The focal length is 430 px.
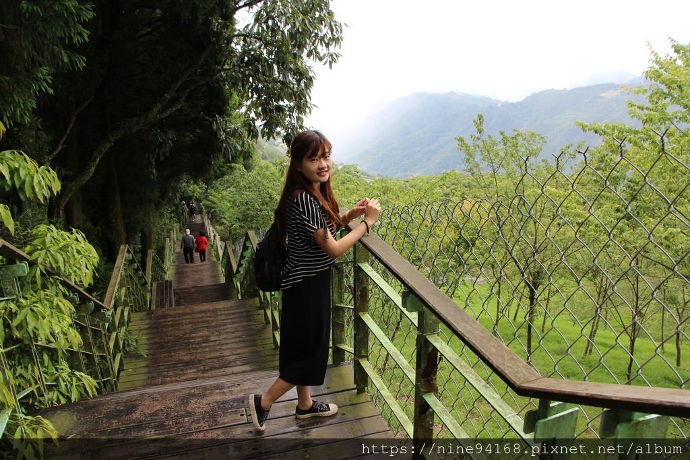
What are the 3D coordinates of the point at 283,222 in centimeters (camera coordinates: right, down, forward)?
(-32, -4, 222)

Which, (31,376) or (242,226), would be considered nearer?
(31,376)

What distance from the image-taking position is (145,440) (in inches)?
93.6

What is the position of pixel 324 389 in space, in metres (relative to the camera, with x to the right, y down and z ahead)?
(-0.13, 0.99, 2.69)

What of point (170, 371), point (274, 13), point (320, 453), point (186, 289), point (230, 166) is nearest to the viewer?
point (320, 453)

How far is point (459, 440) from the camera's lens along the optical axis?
155 cm

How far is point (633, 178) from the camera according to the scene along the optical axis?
6.71 metres

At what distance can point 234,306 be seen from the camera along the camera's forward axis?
6750 mm

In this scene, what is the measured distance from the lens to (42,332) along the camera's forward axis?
241cm

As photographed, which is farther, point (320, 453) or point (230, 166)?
point (230, 166)

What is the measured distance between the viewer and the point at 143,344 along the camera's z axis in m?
5.64

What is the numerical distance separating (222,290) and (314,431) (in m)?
8.57

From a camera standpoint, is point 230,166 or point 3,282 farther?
point 230,166

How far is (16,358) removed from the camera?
8.84 feet

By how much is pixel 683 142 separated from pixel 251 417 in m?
7.10

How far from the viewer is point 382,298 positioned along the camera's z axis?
4797 mm

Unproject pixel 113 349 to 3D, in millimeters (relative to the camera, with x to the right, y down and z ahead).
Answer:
(-2489, 1290, 4668)

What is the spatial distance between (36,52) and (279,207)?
4.31 meters

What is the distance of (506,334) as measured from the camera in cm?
1391

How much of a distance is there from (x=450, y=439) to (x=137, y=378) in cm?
409

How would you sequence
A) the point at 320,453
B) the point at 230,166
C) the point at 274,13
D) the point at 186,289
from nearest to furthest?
1. the point at 320,453
2. the point at 274,13
3. the point at 186,289
4. the point at 230,166

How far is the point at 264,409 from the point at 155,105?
21.8ft

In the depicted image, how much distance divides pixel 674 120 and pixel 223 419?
10.5m
